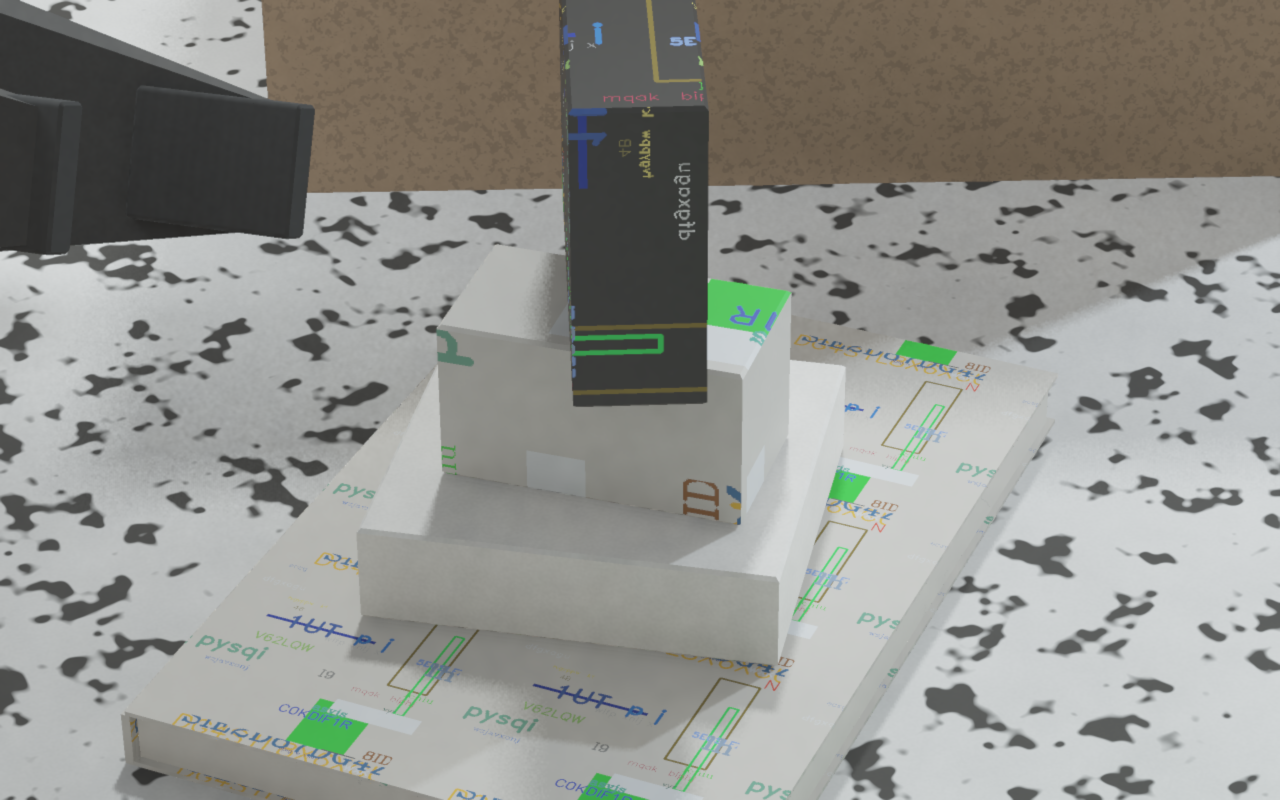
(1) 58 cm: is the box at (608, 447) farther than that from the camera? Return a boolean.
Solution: True
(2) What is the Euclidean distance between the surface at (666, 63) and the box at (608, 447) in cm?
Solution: 9.0
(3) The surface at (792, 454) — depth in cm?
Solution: 79.3
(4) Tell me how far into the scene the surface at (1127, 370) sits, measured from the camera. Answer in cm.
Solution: 88.8
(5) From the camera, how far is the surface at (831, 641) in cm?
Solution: 77.5
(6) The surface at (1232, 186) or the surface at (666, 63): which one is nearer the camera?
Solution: surface at (666, 63)
